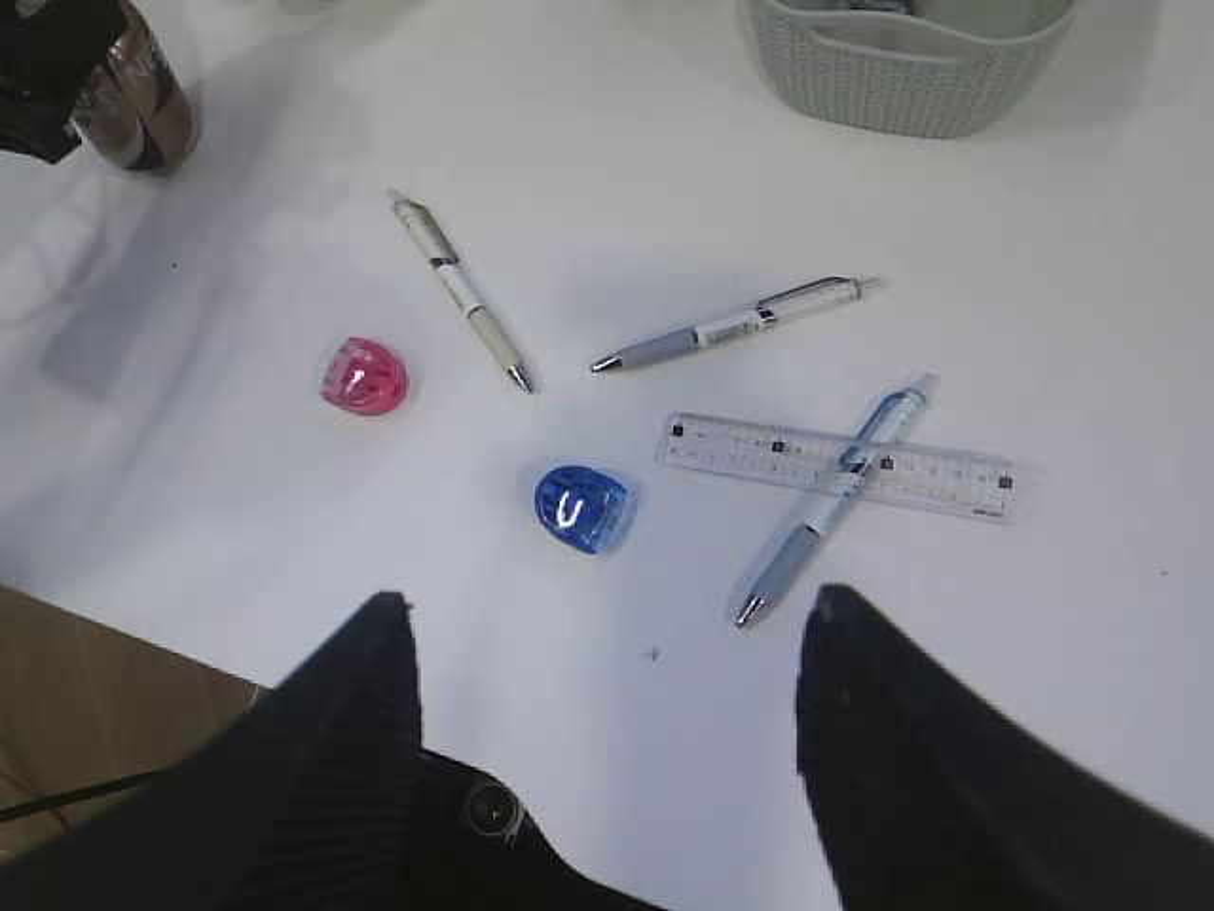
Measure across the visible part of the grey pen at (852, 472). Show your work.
True size: about 14.9 cm
Opposite edges: (739, 627), (924, 375)
Size in the image = sqrt((924 - 739)^2 + (627 - 375)^2) = 313 px
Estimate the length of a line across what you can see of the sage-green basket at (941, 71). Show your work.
True size: about 13.0 cm
Opposite edges: (765, 69), (1042, 69)
Size in the image = 1042 - 765 = 277 px
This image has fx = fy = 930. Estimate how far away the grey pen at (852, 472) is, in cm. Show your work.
Distance = focal length * true size / size in the image = 930 * 14.9 / 313 = 44.3 cm
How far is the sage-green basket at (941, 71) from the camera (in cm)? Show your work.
Distance = focal length * true size / size in the image = 930 * 13.0 / 277 = 43.6 cm
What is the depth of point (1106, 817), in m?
0.070
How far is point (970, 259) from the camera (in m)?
0.460
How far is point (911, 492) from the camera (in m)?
0.426
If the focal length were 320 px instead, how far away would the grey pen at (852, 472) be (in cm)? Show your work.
Distance = focal length * true size / size in the image = 320 * 14.9 / 313 = 15.2 cm
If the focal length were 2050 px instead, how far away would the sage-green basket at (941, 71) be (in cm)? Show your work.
Distance = focal length * true size / size in the image = 2050 * 13.0 / 277 = 96.2 cm
